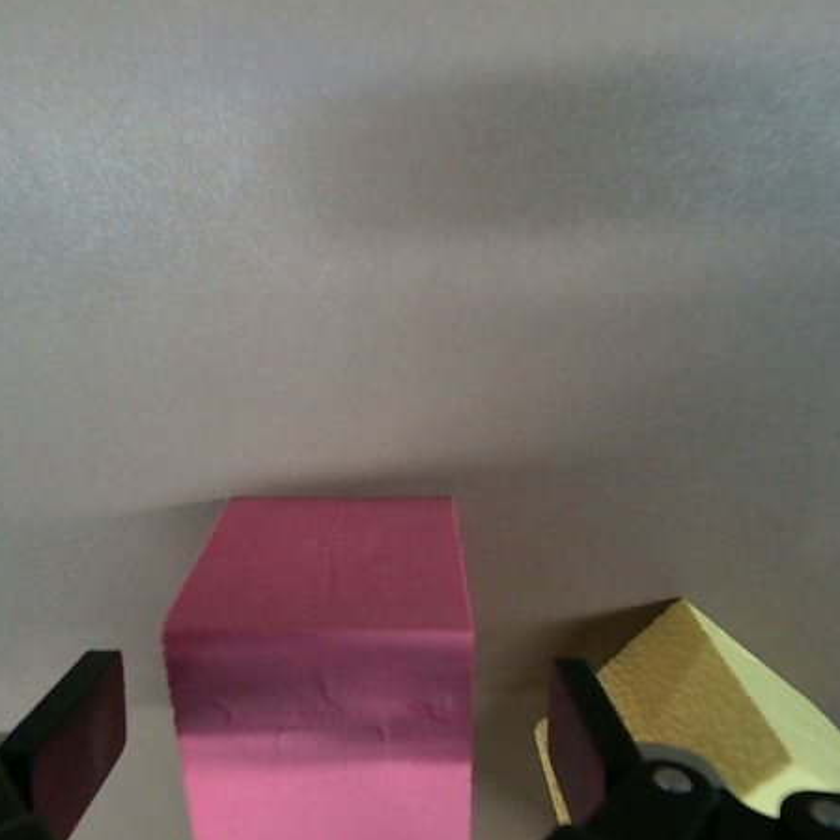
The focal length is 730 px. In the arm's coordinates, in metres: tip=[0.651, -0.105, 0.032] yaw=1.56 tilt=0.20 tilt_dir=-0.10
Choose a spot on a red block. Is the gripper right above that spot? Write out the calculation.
Red block: at (325, 682)
Going straight down, the gripper lands at: (337, 694)
Offset right in the image: about 0.000 m
Offset up in the image: about 0.021 m
Image right, in the arm's axes = (cos(yaw), sin(yaw)) = (cos(1.56), sin(1.56)) = (0.011, 1.000)
Image up, in the arm's axes = (-sin(yaw), cos(yaw)) = (-1.000, 0.011)
Move = offset right * image right + offset up * image up = 0.000 * (0.011, 1.000) + 0.021 * (-1.000, 0.011) = (-0.021, 0.000) m
Goal = tip + move = (0.651, -0.105) + (-0.021, 0.000) = (0.630, -0.105) m
Distance to move = sqrt((-0.021)^2 + 0.000^2) = 0.021 m
Lined up (within 0.02 m)? 0.021 >= 0.02, so no
